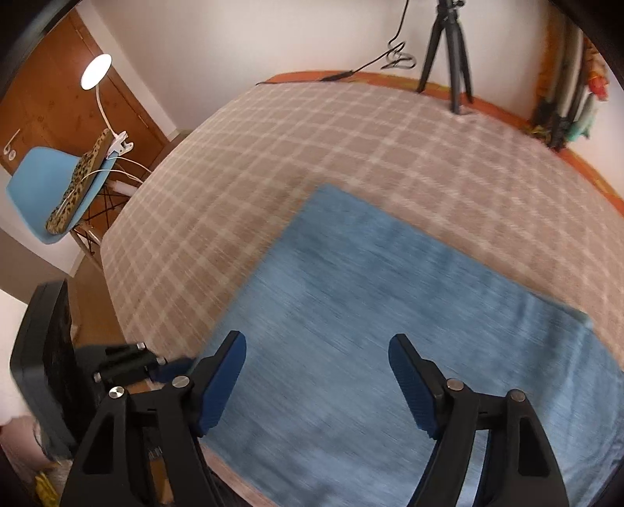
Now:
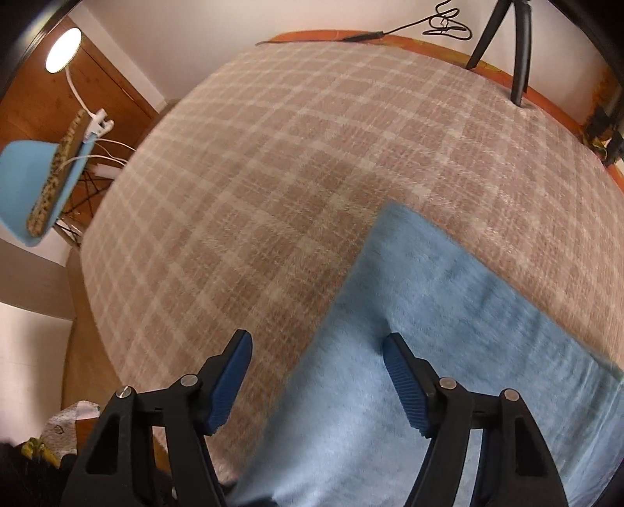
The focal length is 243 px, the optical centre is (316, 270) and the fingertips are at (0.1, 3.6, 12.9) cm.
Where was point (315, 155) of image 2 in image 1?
[285, 166]
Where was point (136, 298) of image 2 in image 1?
[150, 269]
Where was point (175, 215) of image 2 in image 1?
[187, 210]
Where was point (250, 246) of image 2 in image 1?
[237, 223]
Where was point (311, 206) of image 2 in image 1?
[278, 197]
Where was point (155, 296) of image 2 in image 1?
[166, 264]
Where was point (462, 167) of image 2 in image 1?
[389, 163]
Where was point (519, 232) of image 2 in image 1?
[436, 201]
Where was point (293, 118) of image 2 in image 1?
[274, 143]
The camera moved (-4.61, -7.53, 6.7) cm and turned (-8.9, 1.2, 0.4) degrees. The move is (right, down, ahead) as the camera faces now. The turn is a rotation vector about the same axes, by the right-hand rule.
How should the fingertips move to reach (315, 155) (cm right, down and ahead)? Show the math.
Same point in image 1: (285, 166)
Lens distortion: too large to triangulate
Estimated depth ≈ 19.9 cm
Right of the camera ≈ -0.1 cm
Down from the camera ≈ -10.2 cm
From the fingertips = (right, down, depth) - fingertips = (-0.1, -10.2, 19.9) - (0.1, 3.6, 12.9) = (-0.2, -13.8, 7.0) cm
Between the fingers? no
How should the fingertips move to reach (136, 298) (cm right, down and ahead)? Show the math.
Same point in image 1: (150, 269)
Lens distortion: too large to triangulate
Estimated depth ≈ 20.9 cm
Right of the camera ≈ -19.7 cm
Down from the camera ≈ 3.1 cm
From the fingertips = (right, down, depth) - fingertips = (-19.7, 3.1, 20.9) - (0.1, 3.6, 12.9) = (-19.8, -0.5, 8.0) cm
Between the fingers? no
